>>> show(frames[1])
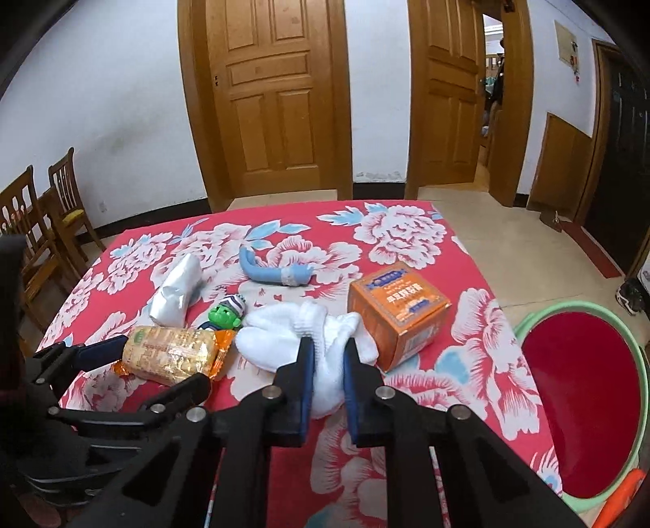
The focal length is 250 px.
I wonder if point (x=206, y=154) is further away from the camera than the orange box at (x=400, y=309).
yes
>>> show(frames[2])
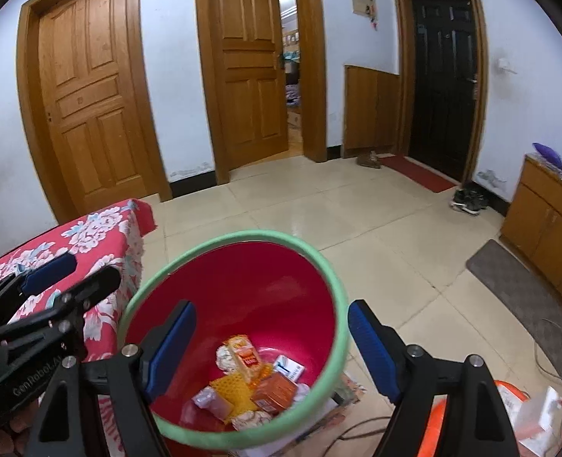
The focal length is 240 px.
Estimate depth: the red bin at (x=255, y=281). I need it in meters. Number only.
0.31
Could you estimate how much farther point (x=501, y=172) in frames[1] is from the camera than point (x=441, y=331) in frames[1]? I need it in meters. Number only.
1.31
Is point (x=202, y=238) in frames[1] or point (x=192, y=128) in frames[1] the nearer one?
point (x=202, y=238) in frames[1]
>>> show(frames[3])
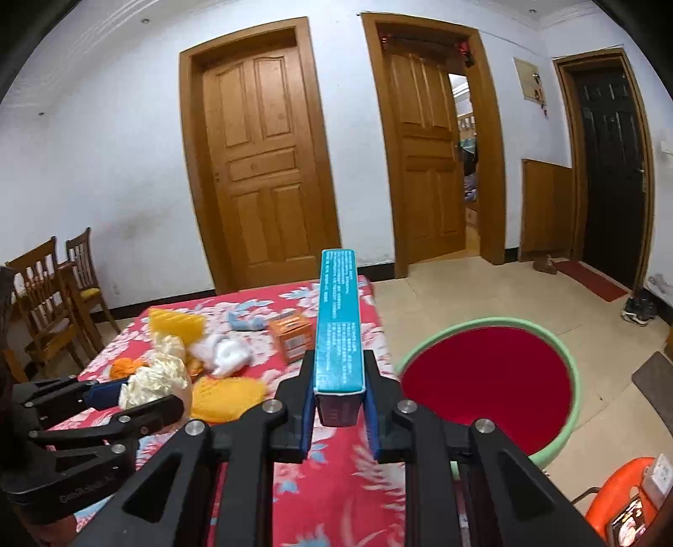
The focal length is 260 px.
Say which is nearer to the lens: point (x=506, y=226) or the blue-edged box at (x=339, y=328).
blue-edged box at (x=339, y=328)
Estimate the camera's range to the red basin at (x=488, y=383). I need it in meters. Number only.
0.35
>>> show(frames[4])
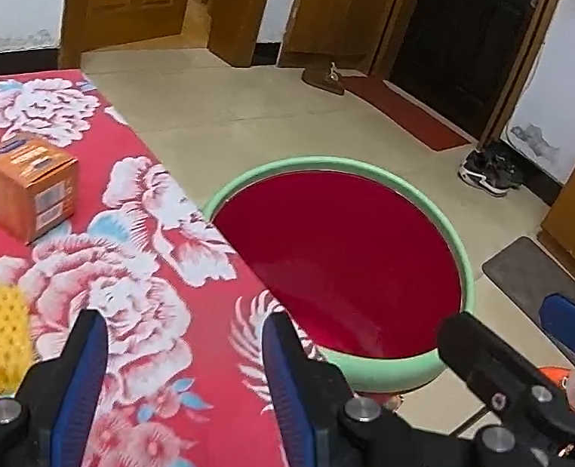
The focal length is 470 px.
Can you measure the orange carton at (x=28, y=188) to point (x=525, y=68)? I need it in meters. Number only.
2.37
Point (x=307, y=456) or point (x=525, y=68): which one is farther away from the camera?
point (x=525, y=68)
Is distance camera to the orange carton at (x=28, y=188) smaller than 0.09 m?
no
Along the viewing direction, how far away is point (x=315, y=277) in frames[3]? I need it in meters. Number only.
1.97
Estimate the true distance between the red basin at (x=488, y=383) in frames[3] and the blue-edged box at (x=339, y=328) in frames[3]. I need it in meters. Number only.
0.37
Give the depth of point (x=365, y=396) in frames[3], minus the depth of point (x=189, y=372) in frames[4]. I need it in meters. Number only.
-0.13
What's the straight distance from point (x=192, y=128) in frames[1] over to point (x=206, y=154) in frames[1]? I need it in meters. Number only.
0.20
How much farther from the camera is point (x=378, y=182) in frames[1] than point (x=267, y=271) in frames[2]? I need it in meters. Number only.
1.17
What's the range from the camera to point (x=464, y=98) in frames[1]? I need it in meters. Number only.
1.29
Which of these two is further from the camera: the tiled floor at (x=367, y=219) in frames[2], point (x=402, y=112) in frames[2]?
point (x=402, y=112) in frames[2]
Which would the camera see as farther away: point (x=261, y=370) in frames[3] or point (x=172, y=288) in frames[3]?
point (x=172, y=288) in frames[3]
